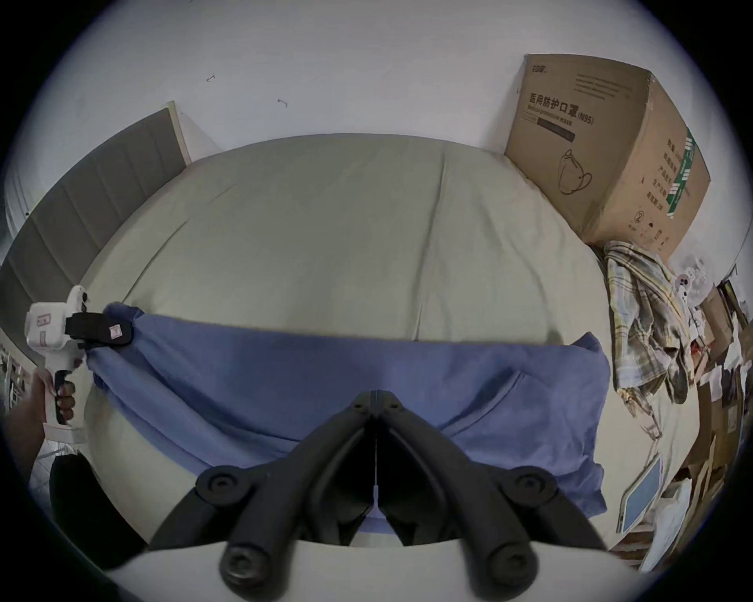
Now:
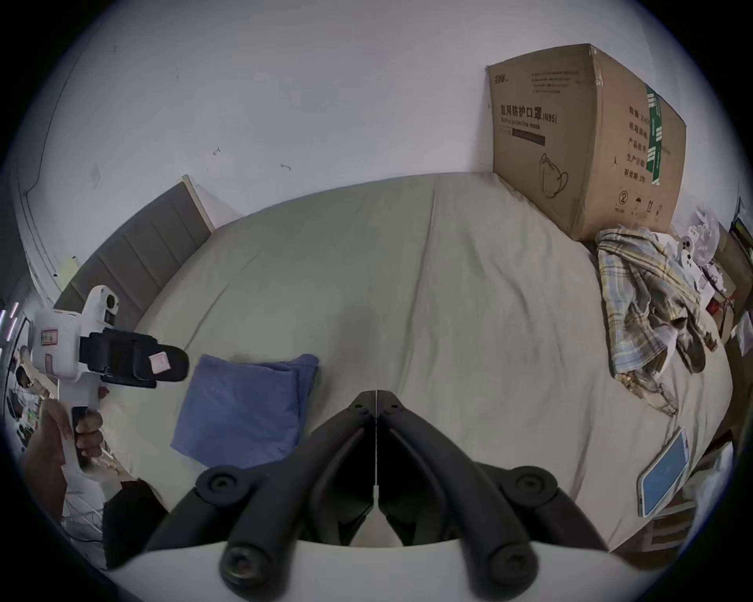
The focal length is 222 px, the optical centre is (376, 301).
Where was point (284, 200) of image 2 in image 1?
[272, 139]
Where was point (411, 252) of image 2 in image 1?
[418, 207]
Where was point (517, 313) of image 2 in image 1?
[535, 300]
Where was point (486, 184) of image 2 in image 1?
[499, 163]
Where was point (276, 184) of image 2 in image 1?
[267, 120]
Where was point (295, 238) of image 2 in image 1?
[279, 174]
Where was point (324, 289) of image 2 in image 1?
[307, 230]
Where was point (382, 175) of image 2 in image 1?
[387, 130]
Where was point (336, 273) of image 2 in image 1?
[324, 214]
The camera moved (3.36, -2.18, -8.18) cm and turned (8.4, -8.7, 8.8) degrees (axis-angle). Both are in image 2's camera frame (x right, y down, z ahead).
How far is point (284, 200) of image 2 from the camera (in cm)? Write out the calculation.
Match in image 1: (272, 139)
Lens distortion: too large to triangulate
Depth by eye: about 96.5 cm
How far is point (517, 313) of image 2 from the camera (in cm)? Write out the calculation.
Match in image 1: (535, 300)
Lens distortion: too large to triangulate
Depth by eye: about 29.5 cm
